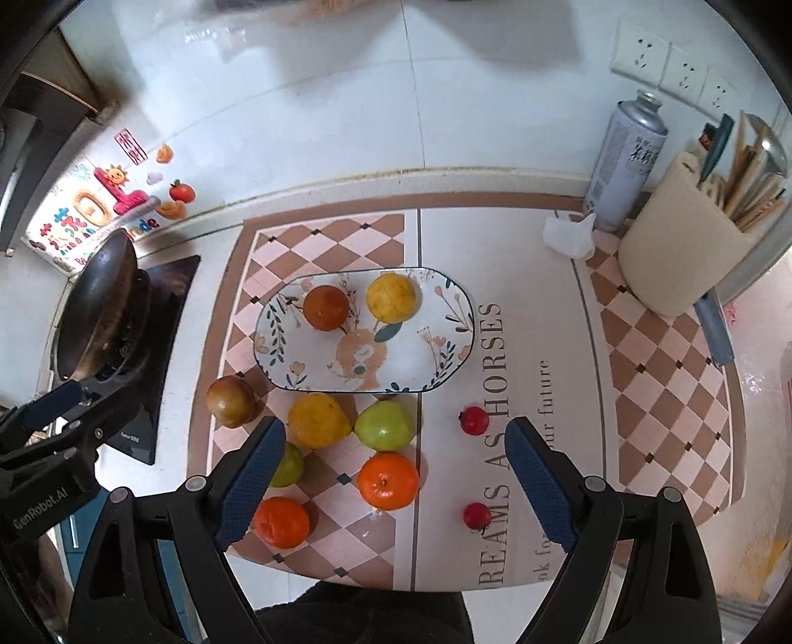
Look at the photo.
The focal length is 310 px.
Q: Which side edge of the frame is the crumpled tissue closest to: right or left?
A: Right.
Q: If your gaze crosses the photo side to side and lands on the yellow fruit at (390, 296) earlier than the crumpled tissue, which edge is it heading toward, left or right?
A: Right.
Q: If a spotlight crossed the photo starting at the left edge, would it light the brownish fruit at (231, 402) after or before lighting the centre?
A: Before.
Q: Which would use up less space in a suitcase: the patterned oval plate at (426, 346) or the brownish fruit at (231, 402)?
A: The brownish fruit.
